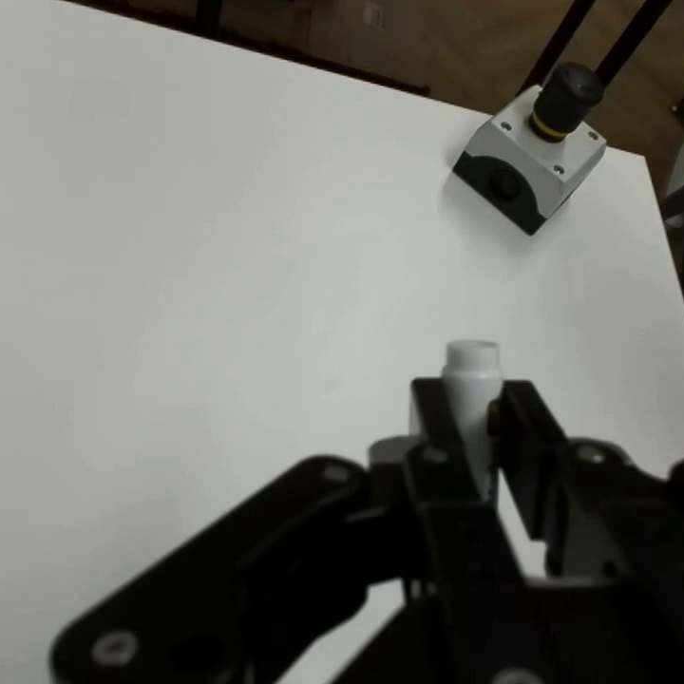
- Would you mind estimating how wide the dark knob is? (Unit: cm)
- I'd say 3.5 centimetres.
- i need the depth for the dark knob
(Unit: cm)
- Roughly 46.6 centimetres.
